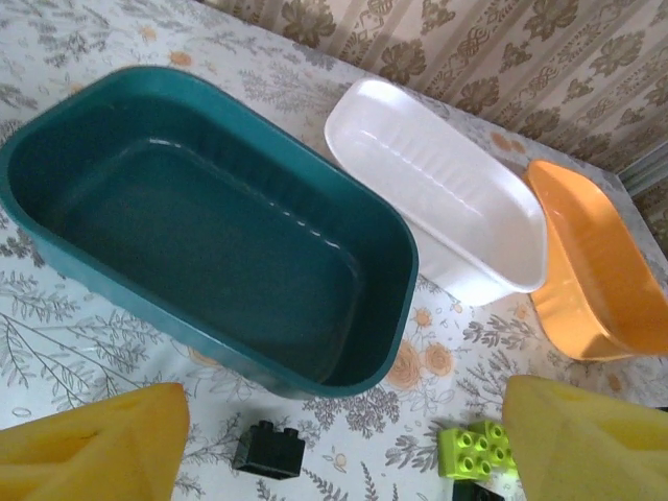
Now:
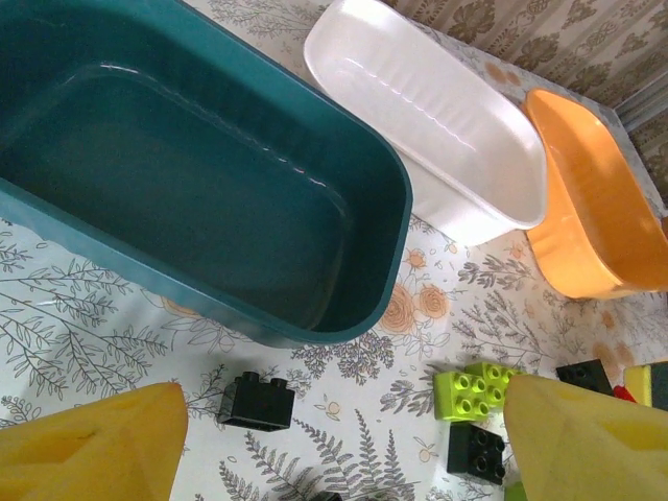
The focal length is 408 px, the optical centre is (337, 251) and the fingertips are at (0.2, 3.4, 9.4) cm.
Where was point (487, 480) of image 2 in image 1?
out of view
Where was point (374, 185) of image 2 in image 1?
[383, 248]
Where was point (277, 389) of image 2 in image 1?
[288, 438]
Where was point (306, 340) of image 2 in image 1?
[317, 393]
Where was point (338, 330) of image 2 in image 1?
[347, 384]
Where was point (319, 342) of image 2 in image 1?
[329, 395]
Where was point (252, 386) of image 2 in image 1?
[266, 434]
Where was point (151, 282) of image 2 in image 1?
[180, 333]
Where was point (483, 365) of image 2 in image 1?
[486, 424]
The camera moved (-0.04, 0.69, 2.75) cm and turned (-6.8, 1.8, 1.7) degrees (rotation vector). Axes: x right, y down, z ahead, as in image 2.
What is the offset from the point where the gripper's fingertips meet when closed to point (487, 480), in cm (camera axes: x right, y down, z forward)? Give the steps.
In image 1: out of view, so can't triangulate
Estimated depth ~ 26.3 cm
Right of the camera ~ 9.8 cm
Down from the camera ~ 15.0 cm
Offset = (right, down, depth) - fingertips = (9.8, 15.0, 26.3) - (0.2, 3.4, 9.4) = (9.6, 11.6, 16.9) cm
Between the fingers? no
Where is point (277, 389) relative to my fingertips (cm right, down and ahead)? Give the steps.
In image 1: (288, 438)
Lens distortion: small
Without the rotation = (288, 438) rotated by (6.8, -1.8, -1.7) degrees = (282, 384)
Shift in x = 282 - 277 = 5 px, too small to triangulate
Estimated depth ~ 21.3 cm
Right of the camera = (x - centre x) * depth / focal length = (277 - 337) * 21.3 / 408 = -3.1 cm
Down from the camera = (y - centre y) * depth / focal length = (389 - 251) * 21.3 / 408 = 7.2 cm
Offset = (right, down, depth) - fingertips = (-3.1, 7.2, 21.3) - (0.2, 3.4, 9.4) = (-3.3, 3.8, 11.9) cm
Between the fingers? no
